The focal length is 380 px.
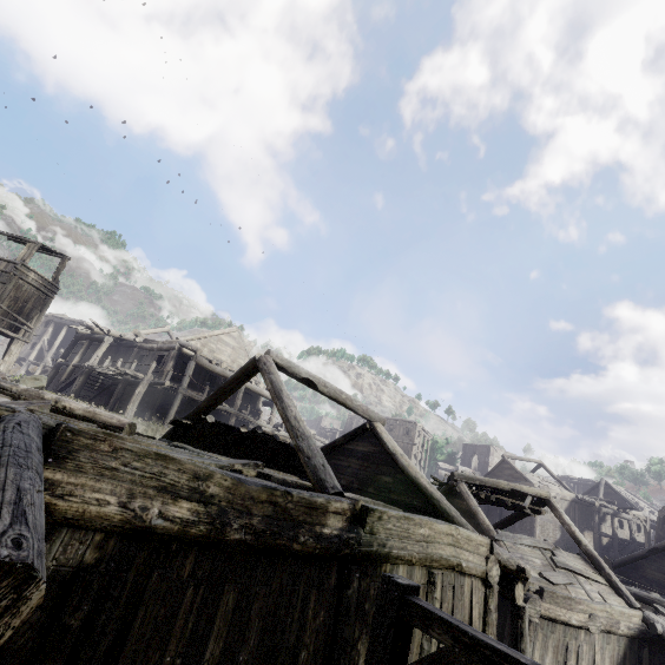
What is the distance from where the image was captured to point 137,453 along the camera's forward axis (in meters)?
4.17

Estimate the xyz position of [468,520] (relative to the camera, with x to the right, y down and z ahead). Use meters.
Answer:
(5.77, 7.96, 15.67)

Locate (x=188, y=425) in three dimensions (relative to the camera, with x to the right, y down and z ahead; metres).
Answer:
(-4.50, 2.93, 12.03)

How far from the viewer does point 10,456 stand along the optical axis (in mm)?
2587

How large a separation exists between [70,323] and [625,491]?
82980 millimetres

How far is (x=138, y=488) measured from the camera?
4.12m

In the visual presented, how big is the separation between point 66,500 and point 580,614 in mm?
15777

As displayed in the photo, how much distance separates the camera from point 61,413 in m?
9.91

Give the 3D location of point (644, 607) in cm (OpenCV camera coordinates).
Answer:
(1356, 1198, 1582)

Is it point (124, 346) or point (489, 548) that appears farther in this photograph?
point (124, 346)

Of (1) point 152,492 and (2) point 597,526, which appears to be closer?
(1) point 152,492

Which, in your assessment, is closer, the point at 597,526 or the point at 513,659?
the point at 513,659

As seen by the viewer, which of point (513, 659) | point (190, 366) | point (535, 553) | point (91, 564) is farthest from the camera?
point (190, 366)

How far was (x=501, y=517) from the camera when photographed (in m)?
40.0

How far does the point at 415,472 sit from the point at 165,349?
68.0ft

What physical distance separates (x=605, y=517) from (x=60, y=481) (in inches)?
1974

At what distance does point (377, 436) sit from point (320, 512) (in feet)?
23.1

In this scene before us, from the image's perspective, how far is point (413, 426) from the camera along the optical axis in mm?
49459

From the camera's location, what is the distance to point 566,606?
12.1 metres

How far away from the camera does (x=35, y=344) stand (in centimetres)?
4360

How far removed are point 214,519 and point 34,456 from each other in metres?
2.31

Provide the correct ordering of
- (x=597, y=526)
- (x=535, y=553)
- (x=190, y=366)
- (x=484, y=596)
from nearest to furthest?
(x=484, y=596), (x=535, y=553), (x=190, y=366), (x=597, y=526)

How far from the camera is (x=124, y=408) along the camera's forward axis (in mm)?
25109
